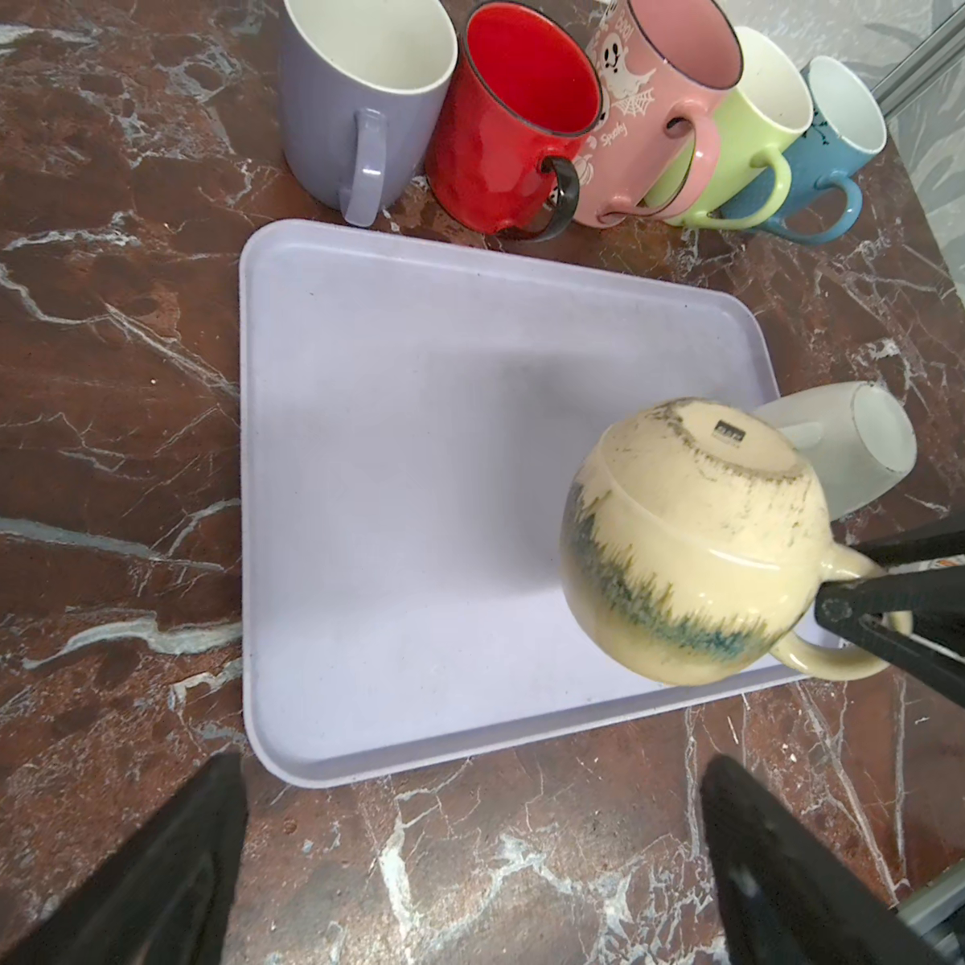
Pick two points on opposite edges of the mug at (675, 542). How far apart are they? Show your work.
Physical size ≈ 9.7 cm
Opposite edges: (560, 547), (832, 536)
Size in the image = √((832 - 560)² + (547 - 536)²) = 272 px
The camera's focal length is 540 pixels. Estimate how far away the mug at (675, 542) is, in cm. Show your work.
Depth = focal length × physical size / size in the image = 540 × 9.7 / 272 = 19.3 cm
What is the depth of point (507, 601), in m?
0.297
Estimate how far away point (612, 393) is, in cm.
36.9
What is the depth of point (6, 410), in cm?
23.6
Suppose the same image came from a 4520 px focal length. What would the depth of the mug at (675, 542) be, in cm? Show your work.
Depth = focal length × physical size / size in the image = 4520 × 9.7 / 272 = 161.2 cm
